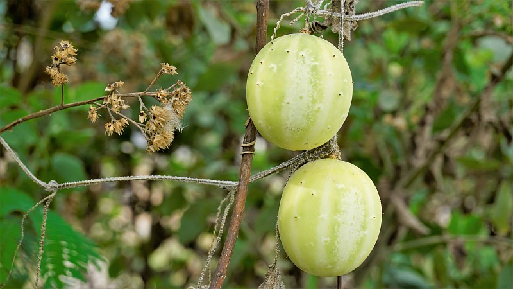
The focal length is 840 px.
Going straight from the dried flower cluster located at (x=152, y=115) to the round green fruit located at (x=329, y=218) covers 8 cm.
The physical width of the dried flower cluster located at (x=152, y=115) comes out to 4 cm.
At its longest, the dry brown flower located at (x=61, y=59) measures roughly 2 cm.
The range from the camera to the green fruit located at (x=299, y=91) is 32 cm.
The true width of the round green fruit located at (x=329, y=218) is 4 cm.
To grasp the green fruit located at (x=299, y=91), the gripper must open about 4 cm.
